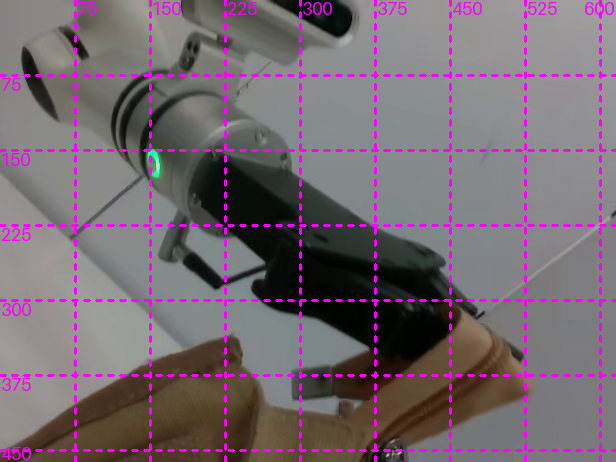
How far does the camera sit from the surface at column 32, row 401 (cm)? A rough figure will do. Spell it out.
Forty-four centimetres.

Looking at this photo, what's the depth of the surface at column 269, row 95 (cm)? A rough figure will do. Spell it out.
Sixty-five centimetres.

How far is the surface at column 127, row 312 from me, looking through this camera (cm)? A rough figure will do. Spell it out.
Sixty-five centimetres.

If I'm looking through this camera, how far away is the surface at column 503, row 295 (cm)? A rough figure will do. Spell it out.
Seventy-three centimetres.

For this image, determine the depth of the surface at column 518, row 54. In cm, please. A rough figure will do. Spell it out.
Sixty-five centimetres.

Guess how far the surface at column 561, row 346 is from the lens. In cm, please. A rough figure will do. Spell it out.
Sixty-one centimetres.

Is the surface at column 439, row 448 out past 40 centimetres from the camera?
Yes.

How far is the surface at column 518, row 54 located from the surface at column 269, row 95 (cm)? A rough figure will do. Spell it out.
Twenty-eight centimetres.

